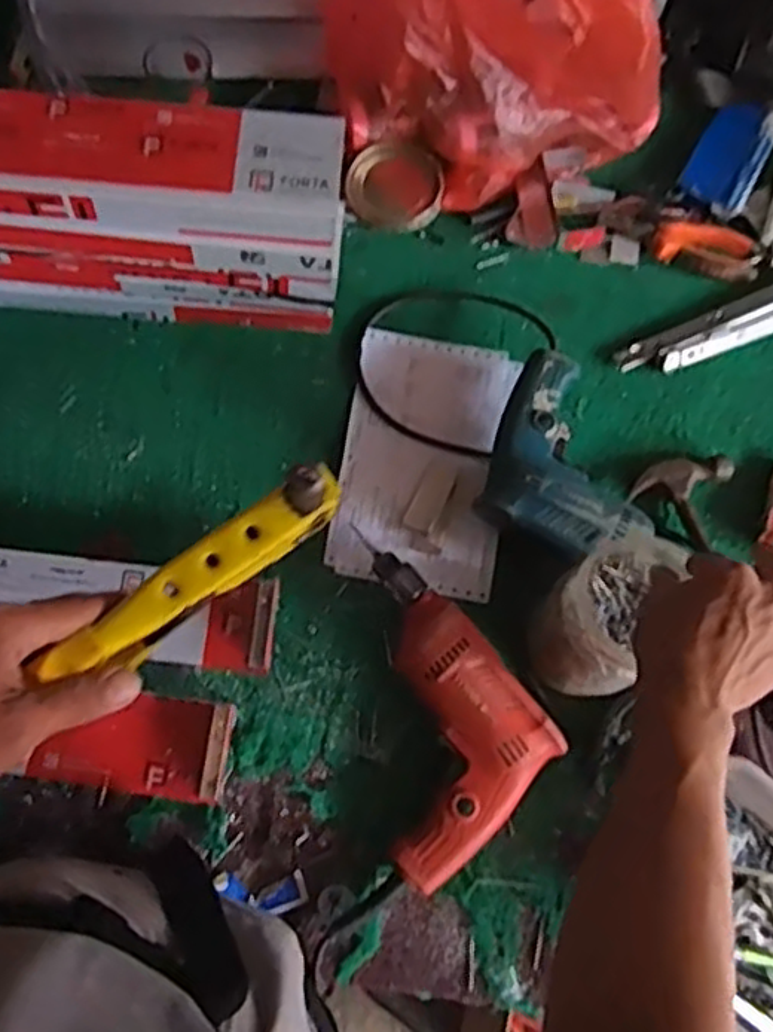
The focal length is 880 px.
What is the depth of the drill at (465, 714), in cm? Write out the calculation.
Opposite edges: (393, 554), (423, 895)
True span ≈ 27.5 cm
Span in pixels = √((423 − 393)² + (895 − 554)²) = 342 px
Depth = focal length × true span ÷ span in pixels = 880 × 27.5 ÷ 342 = 70.8 cm
